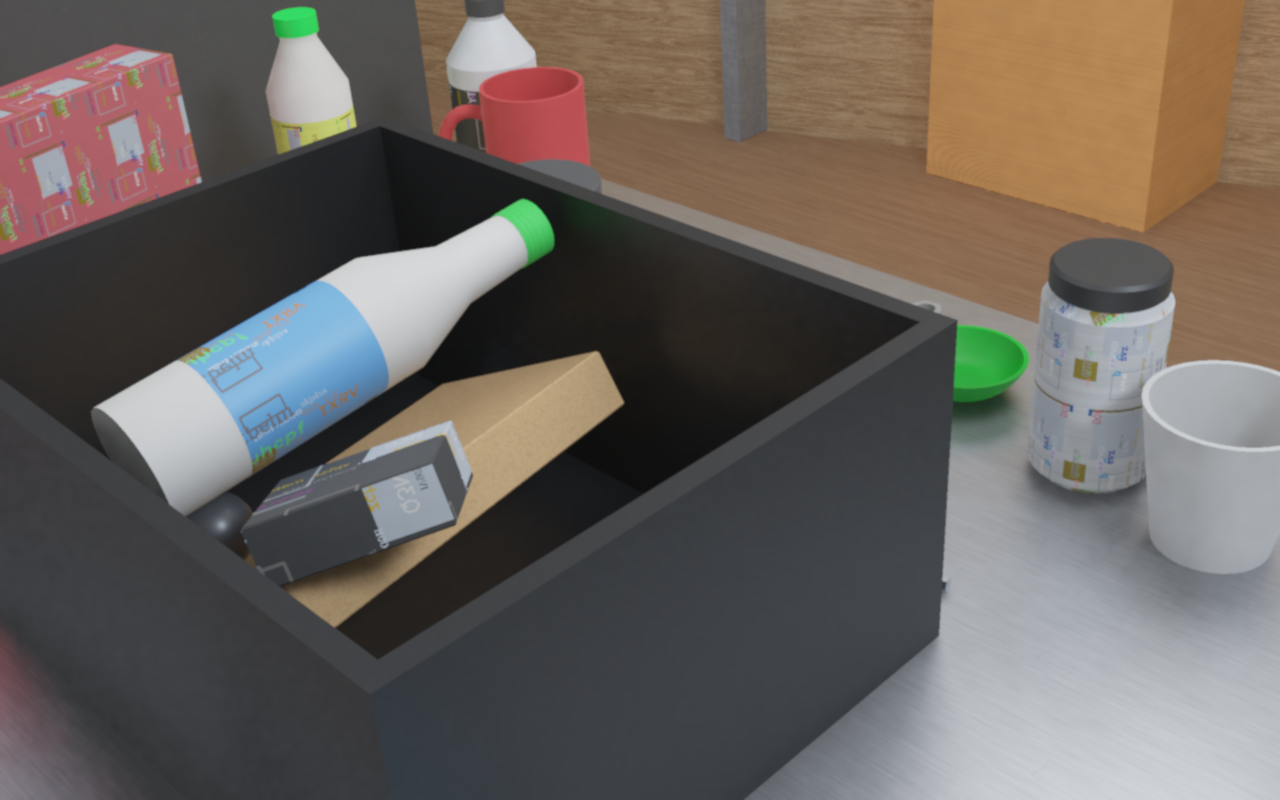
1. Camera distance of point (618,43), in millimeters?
around 3608mm
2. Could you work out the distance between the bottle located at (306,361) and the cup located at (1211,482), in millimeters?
around 421mm
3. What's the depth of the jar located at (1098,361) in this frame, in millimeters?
around 745mm
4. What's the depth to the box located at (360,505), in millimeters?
around 591mm
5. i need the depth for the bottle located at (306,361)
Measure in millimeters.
around 649mm
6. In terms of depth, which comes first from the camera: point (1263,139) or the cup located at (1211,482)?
the cup located at (1211,482)
